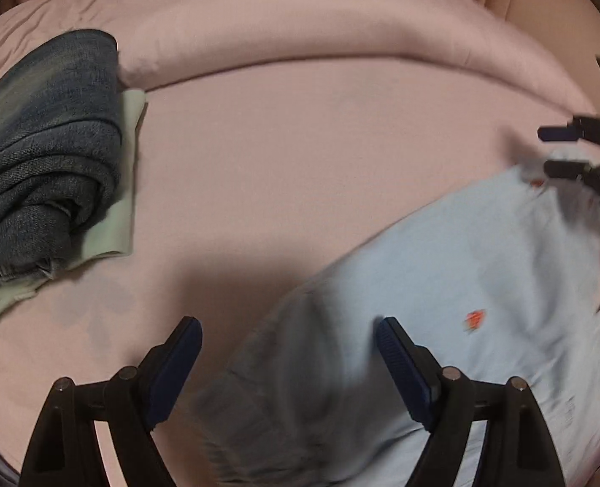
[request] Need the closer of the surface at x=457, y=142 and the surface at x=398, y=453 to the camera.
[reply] It looks like the surface at x=398, y=453 is nearer.
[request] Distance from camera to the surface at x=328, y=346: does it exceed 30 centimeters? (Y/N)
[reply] N
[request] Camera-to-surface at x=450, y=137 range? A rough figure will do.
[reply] About 23 centimeters.
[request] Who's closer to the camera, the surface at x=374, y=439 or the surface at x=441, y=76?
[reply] The surface at x=374, y=439, by the look of it.
